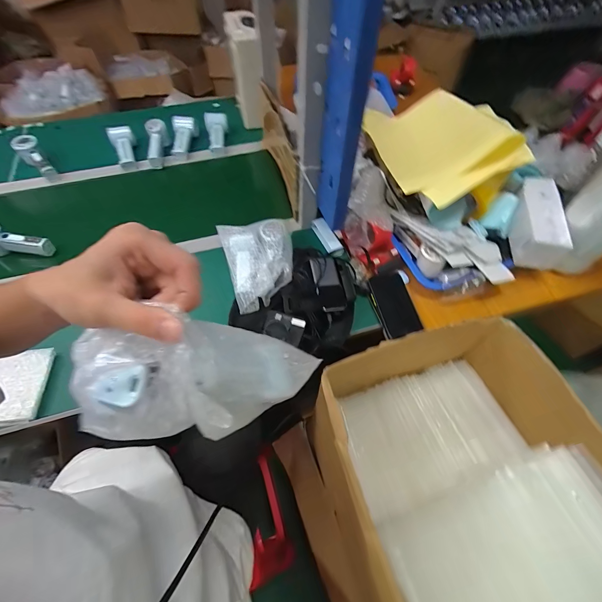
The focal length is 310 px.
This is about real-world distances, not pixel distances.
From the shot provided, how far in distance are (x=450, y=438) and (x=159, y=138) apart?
1.057 m

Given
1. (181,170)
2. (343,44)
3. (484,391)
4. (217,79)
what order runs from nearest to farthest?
1. (343,44)
2. (484,391)
3. (181,170)
4. (217,79)

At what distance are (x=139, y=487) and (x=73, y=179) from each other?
2.654ft

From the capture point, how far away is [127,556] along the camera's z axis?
0.268 metres

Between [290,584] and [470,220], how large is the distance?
1151 millimetres

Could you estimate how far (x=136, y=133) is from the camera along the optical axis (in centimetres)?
96.9

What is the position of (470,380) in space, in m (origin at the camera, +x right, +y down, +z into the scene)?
(0.328, 0.154, 0.610)

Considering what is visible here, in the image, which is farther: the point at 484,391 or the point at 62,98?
the point at 62,98

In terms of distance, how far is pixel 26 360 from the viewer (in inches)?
22.27

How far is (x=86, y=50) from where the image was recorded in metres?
1.756

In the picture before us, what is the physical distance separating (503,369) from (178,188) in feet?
3.213

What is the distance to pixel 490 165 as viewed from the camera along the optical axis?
0.618m

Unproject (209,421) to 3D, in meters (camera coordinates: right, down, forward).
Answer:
(-0.059, 0.078, 0.203)

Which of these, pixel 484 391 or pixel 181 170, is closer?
pixel 484 391

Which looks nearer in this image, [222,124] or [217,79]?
[222,124]

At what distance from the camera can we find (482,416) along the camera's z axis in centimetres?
57.8

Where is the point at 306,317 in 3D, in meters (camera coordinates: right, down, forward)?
(0.010, 0.030, 0.592)

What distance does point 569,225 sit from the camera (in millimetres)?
639

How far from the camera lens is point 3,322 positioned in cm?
30.9

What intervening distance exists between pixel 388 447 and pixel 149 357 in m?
0.568

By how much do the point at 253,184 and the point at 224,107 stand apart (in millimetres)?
294

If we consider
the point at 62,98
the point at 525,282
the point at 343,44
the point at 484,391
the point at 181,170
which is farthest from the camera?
the point at 62,98

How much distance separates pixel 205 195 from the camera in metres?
0.971
